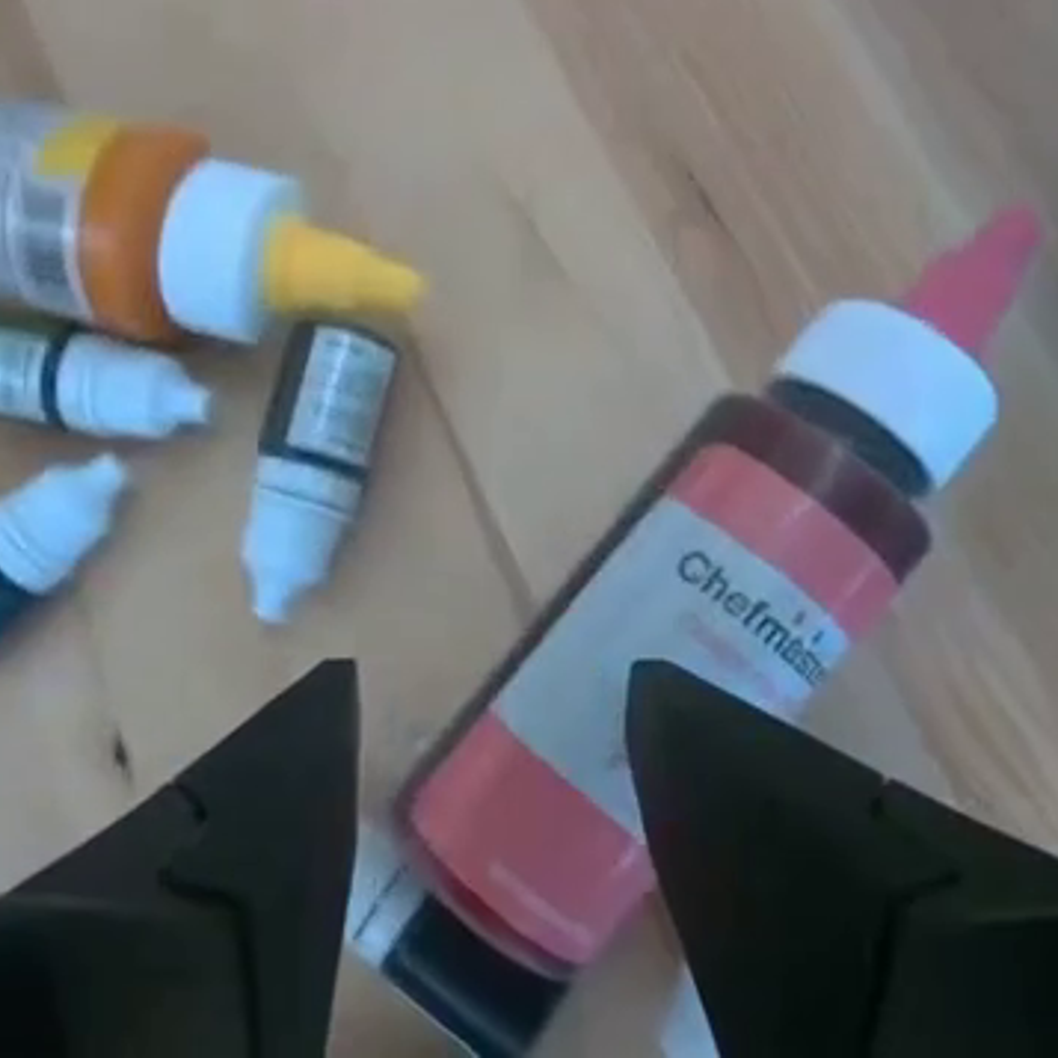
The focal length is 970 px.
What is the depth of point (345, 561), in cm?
16.5
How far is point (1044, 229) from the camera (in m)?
0.148
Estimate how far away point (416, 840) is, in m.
0.126
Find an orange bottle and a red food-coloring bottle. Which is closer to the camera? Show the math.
Orange bottle: pixel (60, 211), depth: about 15.0 cm
Red food-coloring bottle: pixel (745, 570), depth: about 11.9 cm
Compare the depths: 11.9 < 15.0
Closer: red food-coloring bottle
